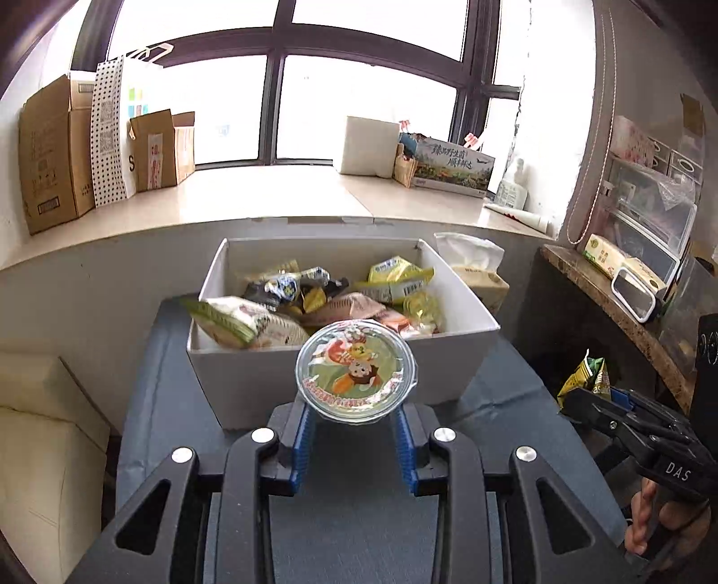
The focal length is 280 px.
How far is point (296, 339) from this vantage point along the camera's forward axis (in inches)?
10.55

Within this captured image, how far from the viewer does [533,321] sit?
79.5 cm

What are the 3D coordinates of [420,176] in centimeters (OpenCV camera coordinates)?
(18.9, -38.8, 71.1)

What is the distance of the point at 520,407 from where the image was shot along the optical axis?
0.317 m

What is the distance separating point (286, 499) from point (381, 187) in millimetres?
678

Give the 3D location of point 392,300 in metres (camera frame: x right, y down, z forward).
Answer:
(0.050, -0.014, 0.357)

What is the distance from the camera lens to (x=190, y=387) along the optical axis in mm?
284

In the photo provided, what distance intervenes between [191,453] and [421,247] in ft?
1.302

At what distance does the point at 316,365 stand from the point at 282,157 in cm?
92.6

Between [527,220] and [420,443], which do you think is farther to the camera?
[527,220]

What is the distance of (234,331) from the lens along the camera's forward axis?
183 mm

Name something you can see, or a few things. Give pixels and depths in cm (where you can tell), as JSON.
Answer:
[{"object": "window ledge", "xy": [269, 198]}, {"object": "white snack box", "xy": [251, 387], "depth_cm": 21.6}, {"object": "printed carton", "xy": [453, 169], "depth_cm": 71.9}, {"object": "clear jelly cup", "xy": [356, 369]}, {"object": "wooden shelf", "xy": [615, 306]}]

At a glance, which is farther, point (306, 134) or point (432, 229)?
point (306, 134)

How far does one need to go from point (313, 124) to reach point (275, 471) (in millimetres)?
994

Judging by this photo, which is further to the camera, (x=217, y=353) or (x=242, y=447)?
(x=217, y=353)

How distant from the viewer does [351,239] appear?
0.377 m

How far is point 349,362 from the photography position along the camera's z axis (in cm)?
11.0

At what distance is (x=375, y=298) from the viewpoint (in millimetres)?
359
